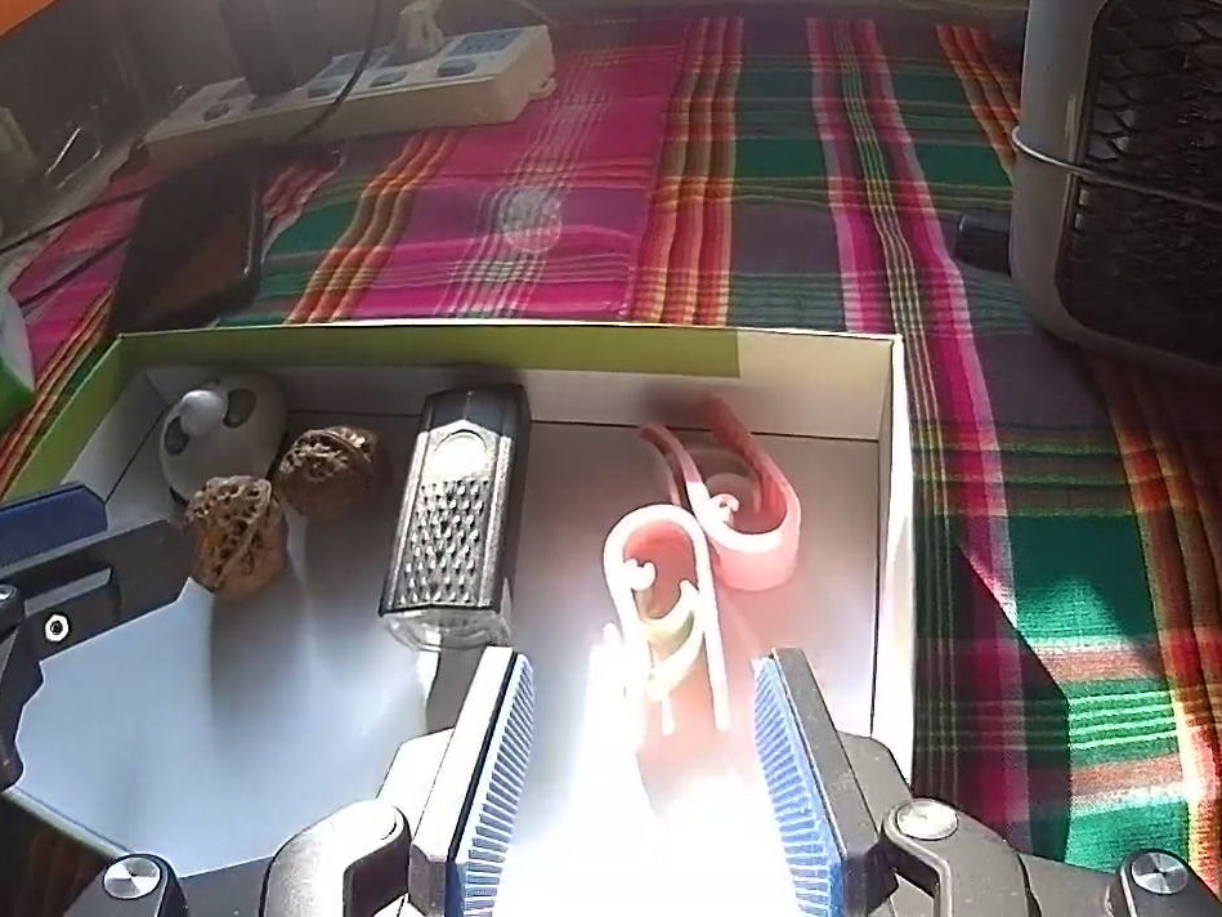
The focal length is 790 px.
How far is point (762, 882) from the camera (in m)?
0.133
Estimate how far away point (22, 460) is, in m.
0.247
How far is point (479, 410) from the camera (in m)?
0.189
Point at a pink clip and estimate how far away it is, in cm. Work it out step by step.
Location: (744, 506)
Edge pixels: (693, 515), (776, 468)
Apparent size = sqrt((776 - 693)^2 + (515 - 468)^2) = 95 px
True size: about 2.1 cm
Distance from the camera = focal length * true size / apparent size = 790 * 2.1 / 95 = 17.5 cm
